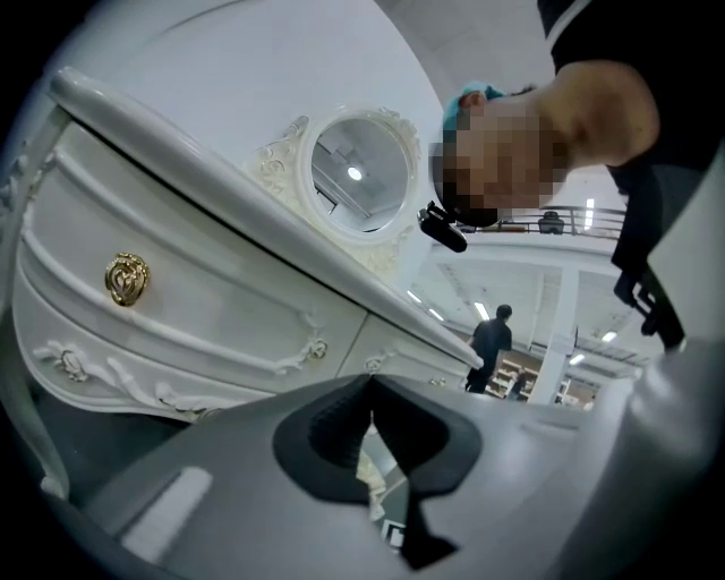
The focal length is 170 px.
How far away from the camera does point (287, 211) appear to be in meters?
0.110

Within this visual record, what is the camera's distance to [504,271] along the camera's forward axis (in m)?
2.488

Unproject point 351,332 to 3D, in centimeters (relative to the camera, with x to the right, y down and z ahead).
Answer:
(-1.5, 4.6, 18.7)

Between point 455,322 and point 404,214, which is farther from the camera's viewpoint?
point 455,322

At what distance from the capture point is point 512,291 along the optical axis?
2951 mm

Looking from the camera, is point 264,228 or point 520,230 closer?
point 264,228

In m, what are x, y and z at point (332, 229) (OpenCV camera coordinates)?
(-0.109, -0.205, 0.541)

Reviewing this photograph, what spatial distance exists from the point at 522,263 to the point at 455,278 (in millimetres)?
1837

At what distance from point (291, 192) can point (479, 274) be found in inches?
144.42

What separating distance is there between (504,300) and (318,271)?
15.538ft

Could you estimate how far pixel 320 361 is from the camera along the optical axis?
0.558 ft

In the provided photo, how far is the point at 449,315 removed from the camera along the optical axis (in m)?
5.603

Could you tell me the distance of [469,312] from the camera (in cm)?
476.8

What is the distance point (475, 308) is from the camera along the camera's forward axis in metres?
4.435

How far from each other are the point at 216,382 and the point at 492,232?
3657 millimetres

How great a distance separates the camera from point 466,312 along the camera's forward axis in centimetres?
489.9

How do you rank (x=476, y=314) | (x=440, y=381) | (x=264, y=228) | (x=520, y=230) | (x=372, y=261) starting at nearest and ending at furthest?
1. (x=264, y=228)
2. (x=440, y=381)
3. (x=372, y=261)
4. (x=520, y=230)
5. (x=476, y=314)
